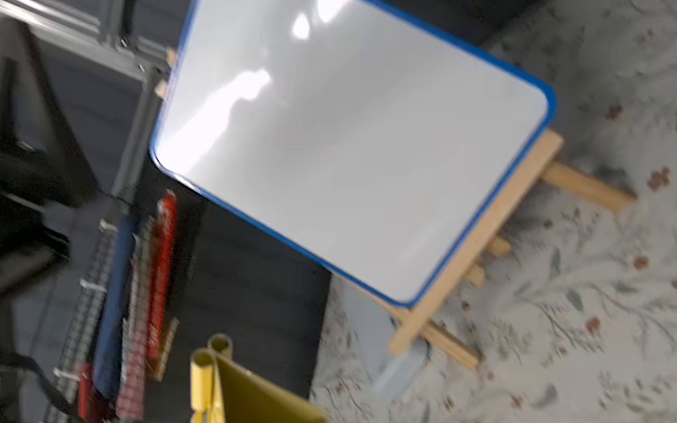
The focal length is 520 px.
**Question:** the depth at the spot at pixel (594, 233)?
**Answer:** 19.3 inches

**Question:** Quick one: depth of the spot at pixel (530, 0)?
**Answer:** 26.9 inches

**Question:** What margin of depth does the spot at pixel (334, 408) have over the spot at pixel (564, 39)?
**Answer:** 5.8 inches

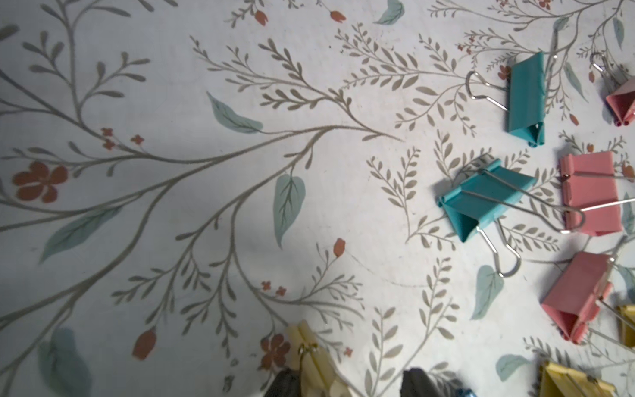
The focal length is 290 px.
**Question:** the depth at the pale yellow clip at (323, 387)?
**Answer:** 3.4 inches

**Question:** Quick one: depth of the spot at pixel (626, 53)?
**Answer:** 9.5 inches

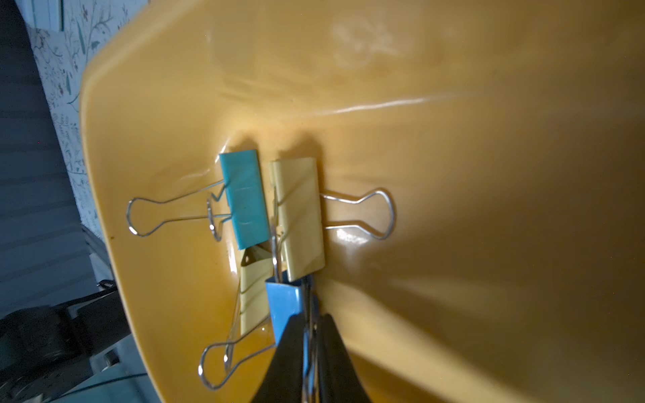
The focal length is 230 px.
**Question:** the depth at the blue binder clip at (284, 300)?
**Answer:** 4.1 inches

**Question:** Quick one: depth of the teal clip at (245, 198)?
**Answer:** 4.8 inches

